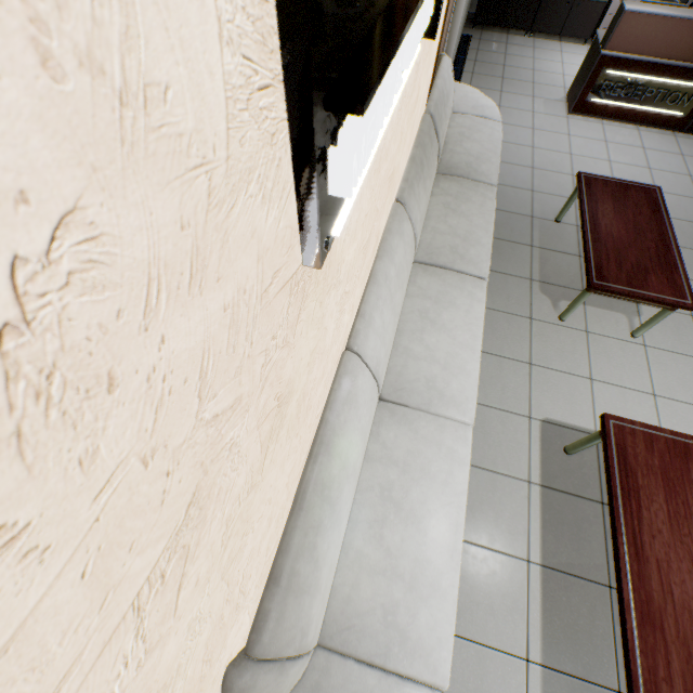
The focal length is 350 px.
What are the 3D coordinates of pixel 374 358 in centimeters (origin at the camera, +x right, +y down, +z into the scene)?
(15, 7, 186)

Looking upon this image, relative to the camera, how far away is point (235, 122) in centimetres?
49

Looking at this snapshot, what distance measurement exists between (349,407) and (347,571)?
2.55 feet

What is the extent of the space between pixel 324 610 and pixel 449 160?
370cm

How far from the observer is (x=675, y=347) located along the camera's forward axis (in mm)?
3123

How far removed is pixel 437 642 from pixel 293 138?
1.99 m

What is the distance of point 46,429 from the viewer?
32cm

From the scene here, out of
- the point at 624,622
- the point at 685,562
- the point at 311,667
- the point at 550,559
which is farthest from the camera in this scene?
the point at 550,559

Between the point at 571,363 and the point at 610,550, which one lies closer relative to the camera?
the point at 610,550

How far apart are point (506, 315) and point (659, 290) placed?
3.67ft

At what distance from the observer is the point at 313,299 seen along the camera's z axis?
119 centimetres

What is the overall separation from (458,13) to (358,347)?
15.9 feet

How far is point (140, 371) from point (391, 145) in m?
2.16

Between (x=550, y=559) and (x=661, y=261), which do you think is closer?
(x=550, y=559)

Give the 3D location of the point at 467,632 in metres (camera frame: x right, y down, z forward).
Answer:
(0.71, 1.68, 2.04)

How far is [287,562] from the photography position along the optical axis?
1255 mm

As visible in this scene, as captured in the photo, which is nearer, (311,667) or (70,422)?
(70,422)

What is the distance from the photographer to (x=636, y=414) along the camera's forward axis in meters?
2.78

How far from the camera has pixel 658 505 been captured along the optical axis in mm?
1929

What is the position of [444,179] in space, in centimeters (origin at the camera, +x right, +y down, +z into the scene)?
(92, -158, 326)

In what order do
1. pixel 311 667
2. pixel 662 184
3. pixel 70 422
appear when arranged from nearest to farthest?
pixel 70 422 < pixel 311 667 < pixel 662 184

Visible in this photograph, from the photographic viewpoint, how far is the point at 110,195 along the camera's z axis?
33cm

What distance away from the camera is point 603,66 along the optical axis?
469cm
